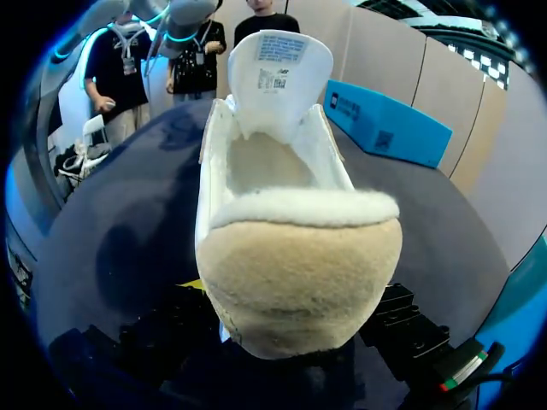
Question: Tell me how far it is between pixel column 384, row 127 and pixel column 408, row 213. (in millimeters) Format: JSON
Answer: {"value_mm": 209}

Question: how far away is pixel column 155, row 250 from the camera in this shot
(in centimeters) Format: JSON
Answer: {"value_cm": 13.8}

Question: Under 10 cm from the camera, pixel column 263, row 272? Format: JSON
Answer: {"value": true}

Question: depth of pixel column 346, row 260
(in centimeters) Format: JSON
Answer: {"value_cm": 4.6}

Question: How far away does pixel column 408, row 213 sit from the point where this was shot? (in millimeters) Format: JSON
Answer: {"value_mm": 227}

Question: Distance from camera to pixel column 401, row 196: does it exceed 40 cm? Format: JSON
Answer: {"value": false}

